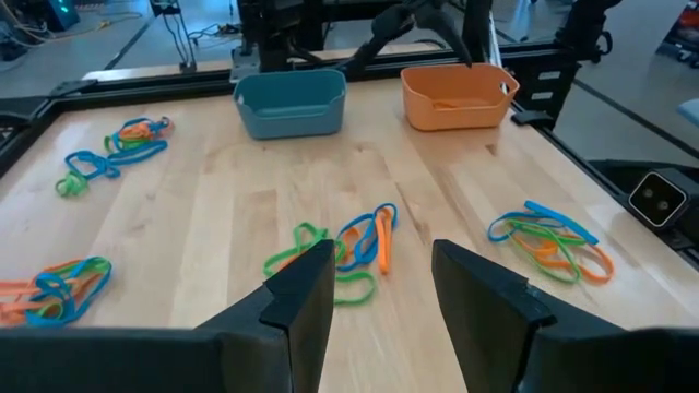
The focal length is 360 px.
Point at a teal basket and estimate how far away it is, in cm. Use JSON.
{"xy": [289, 103], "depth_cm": 55.1}
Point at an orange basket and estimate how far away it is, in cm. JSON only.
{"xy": [454, 97], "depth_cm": 56.2}
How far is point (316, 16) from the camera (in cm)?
89.4
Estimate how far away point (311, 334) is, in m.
0.073
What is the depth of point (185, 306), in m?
0.301
